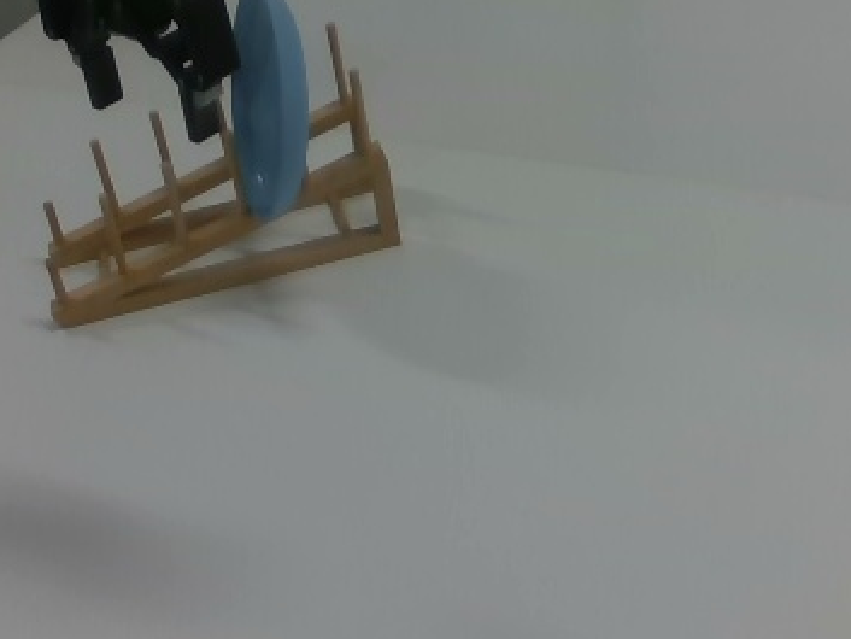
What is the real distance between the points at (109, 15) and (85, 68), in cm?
5.8
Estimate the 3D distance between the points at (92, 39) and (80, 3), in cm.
4.8
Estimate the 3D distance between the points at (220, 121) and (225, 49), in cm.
5.1
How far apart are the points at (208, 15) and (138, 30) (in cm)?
4.5
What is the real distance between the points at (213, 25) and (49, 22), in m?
0.142
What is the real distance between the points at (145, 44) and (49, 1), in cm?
9.3
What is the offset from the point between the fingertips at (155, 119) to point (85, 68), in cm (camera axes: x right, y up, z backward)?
-4.4, 3.2, -0.4
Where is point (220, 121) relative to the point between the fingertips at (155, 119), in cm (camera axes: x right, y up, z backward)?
4.5, -0.4, 3.6
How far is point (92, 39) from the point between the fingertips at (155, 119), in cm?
6.4
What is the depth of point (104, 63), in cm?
92.6
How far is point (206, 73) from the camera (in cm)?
83.5
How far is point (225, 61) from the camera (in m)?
0.846
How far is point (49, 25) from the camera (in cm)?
91.8
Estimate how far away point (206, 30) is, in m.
0.829
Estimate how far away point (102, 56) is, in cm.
92.3
